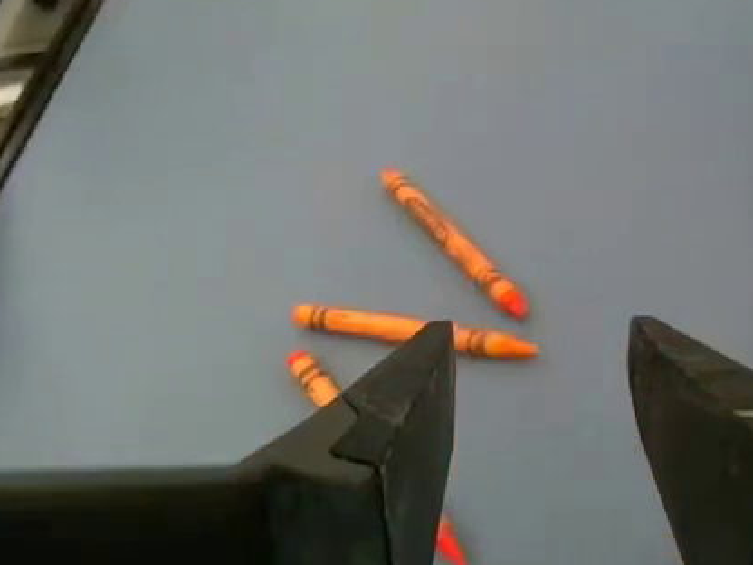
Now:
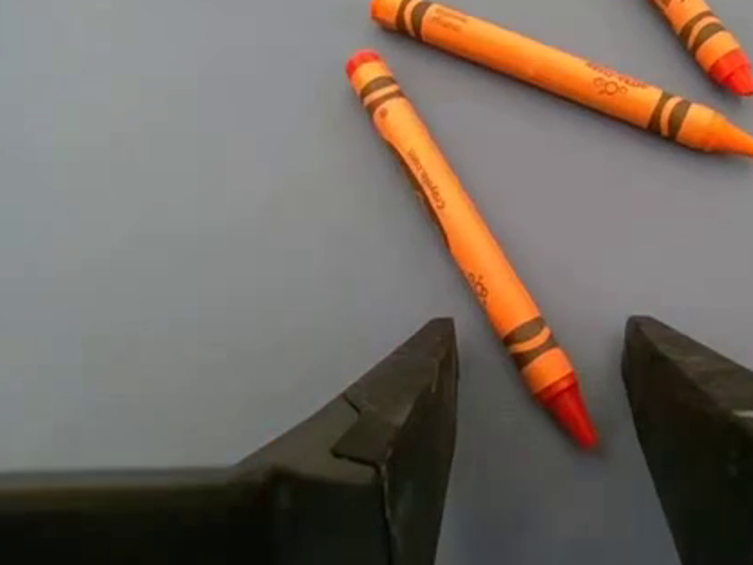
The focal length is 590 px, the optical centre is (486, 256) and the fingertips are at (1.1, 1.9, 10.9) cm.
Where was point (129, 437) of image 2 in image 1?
out of view
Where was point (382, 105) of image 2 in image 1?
[312, 383]
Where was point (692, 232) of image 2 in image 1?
[504, 413]
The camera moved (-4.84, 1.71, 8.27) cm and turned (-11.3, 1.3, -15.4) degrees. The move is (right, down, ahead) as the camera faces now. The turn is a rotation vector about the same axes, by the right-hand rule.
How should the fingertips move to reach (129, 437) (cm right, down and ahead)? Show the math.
In image 1: out of view, so can't triangulate
Depth by eye ≈ 10.4 cm
Right of the camera = (x - centre x) · depth / focal length = (129 - 486) · 10.4 / 590 = -6.3 cm
Down from the camera = (y - centre y) · depth / focal length = (437 - 256) · 10.4 / 590 = 3.2 cm
Offset = (right, down, depth) - fingertips = (-6.3, 3.2, 10.4) - (1.1, 1.9, 10.9) = (-7.4, 1.3, -0.5) cm
Would the fingertips close on that exact spot? no
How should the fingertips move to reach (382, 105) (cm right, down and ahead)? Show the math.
In image 1: (312, 383)
Lens distortion: small
Corrected for the turn = (312, 383) rotated by (11.3, -1.3, 15.4) degrees = (288, 215)
Disparity in y = 215 - 105 = 110 px
Pixels from centre = 215 - 256 = -41 px
Depth = (focal length · move down - pixels from centre · move ahead) / disparity = (590 · 1.71 - (-41) · 8.27) / 110 = (1008.9 - (-339.07)) / 110 = 1347.97 / 110 = 12.3 cm
Right of the camera = (x - centre x) · depth / focal length = (382 - 486) · 12.3 / 590 = -2.2 cm
Down from the camera = (y - centre y) · depth / focal length = (105 - 256) · 12.3 / 590 = -3.1 cm
Offset = (right, down, depth) - fingertips = (-2.2, -3.1, 12.3) - (1.1, 1.9, 10.9) = (-3.3, -5.0, 1.4) cm
Would the fingertips close on that exact spot? no
